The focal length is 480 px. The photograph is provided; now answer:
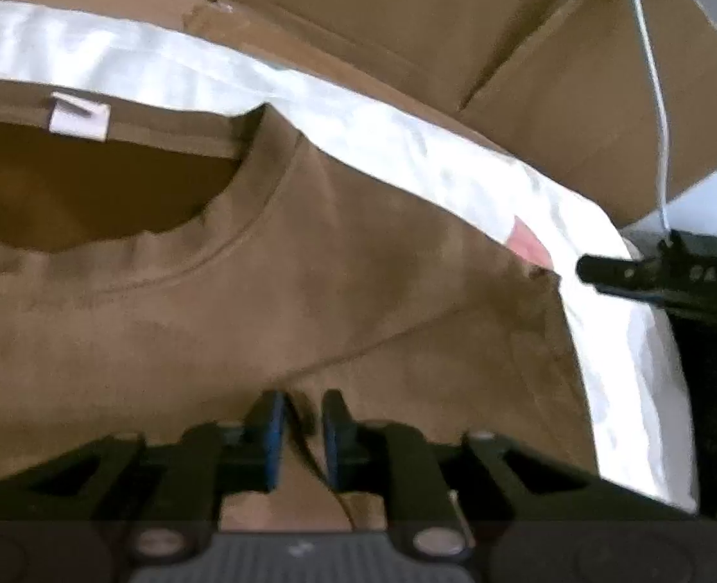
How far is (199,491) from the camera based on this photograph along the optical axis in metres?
0.070

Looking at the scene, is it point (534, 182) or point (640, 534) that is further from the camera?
point (534, 182)

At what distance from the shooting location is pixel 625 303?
0.344 meters

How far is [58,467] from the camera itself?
0.072 m

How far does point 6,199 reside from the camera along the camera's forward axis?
14.0cm

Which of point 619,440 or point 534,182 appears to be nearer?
point 619,440

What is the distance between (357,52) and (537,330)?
0.234 m

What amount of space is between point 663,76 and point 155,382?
390 millimetres

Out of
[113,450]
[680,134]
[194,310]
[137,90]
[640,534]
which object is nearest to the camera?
[640,534]

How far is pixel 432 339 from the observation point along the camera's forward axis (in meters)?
0.219

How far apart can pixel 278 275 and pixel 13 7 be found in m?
0.219

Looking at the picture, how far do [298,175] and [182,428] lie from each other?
123mm

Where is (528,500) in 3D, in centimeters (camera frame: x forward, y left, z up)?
(7.0, -2.9, -3.4)

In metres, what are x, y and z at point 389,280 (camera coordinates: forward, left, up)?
(0.221, -0.014, 0.005)

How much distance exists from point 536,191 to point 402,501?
317 millimetres

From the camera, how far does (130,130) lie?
183 millimetres

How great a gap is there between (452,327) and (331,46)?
0.230 m

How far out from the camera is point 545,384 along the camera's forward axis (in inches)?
9.85

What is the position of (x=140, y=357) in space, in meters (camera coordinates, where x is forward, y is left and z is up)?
(0.149, 0.073, -0.023)

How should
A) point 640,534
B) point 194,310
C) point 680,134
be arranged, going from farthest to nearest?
point 680,134 → point 194,310 → point 640,534

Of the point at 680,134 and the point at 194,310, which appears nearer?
the point at 194,310

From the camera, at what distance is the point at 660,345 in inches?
14.06

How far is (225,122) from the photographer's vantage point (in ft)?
0.698
